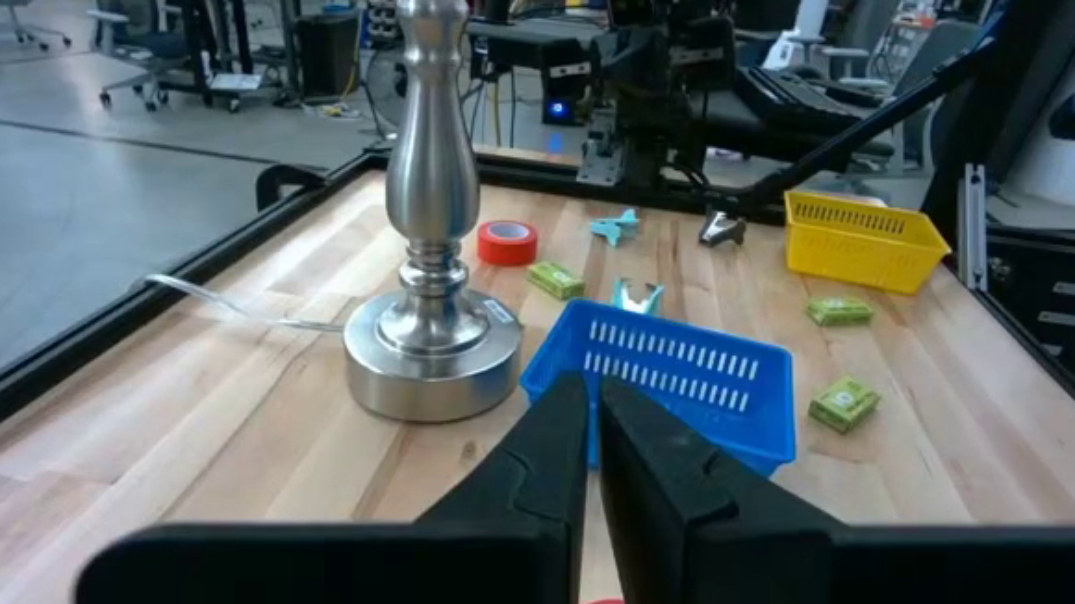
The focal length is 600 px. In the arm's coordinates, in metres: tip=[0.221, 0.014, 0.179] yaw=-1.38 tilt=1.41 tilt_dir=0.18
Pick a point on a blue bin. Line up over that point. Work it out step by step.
Blue bin: pixel (714, 375)
Going straight down, the gripper lands: below the picture
Gap right in the picture ~ 0.126 m
Gap up in the picture ~ 0.250 m
Picture right, in the arm's axes = (cos(yaw), sin(yaw)) = (cos(-1.38), sin(-1.38)) = (0.190, -0.982)
Picture up, in the arm's axes = (-sin(yaw), cos(yaw)) = (0.982, 0.190)
Move = gap right * picture right + gap up * picture up = 0.126 * (0.190, -0.982) + 0.250 * (0.982, 0.190) = (0.269, -0.076) m
Goal = tip + move = (0.221, 0.014) + (0.269, -0.076) = (0.490, -0.062) m
Distance to move = sqrt(0.269**2 + (-0.076)**2) = 0.280 m
Lined up already (within 0.02 m)? 0.280 >= 0.02, so no
